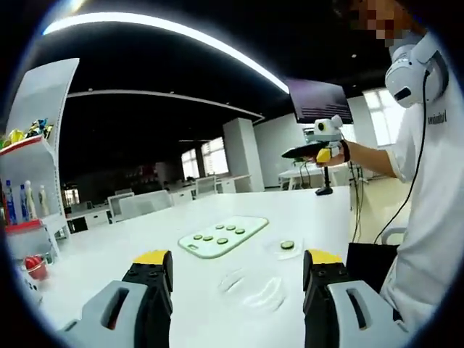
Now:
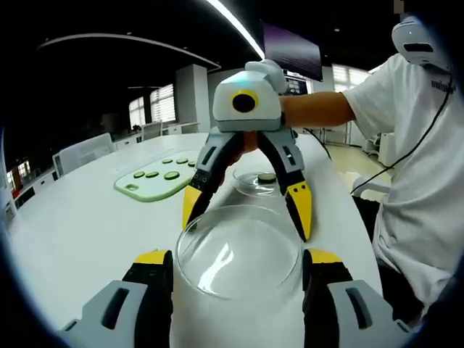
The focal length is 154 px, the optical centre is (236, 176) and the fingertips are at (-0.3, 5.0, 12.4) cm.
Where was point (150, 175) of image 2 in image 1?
[206, 239]
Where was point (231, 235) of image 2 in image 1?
[253, 285]
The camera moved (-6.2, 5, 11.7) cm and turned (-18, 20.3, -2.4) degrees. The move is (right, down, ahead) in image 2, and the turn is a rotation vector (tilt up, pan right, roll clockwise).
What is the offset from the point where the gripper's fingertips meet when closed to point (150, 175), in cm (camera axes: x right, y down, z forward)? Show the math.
Same point in image 1: (206, 239)
Lens distortion: too large to triangulate
Depth ≈ 28.9 cm
Right of the camera ≈ -18.3 cm
Down from the camera ≈ -0.2 cm
Offset = (right, down, depth) - fingertips = (-18.3, -0.2, 28.9) - (-0.3, 5.0, 12.4) = (-18.0, -5.2, 16.5) cm
Is that point where the fingertips would close? no
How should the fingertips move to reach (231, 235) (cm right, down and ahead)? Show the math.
Same point in image 1: (253, 285)
Lens distortion: too large to triangulate
Depth ≈ 14.6 cm
Right of the camera ≈ -0.5 cm
Down from the camera ≈ 5.9 cm
Offset = (right, down, depth) - fingertips = (-0.5, 5.9, 14.6) - (-0.3, 5.0, 12.4) = (-0.2, 0.9, 2.2) cm
Is that point where the fingertips would close? no
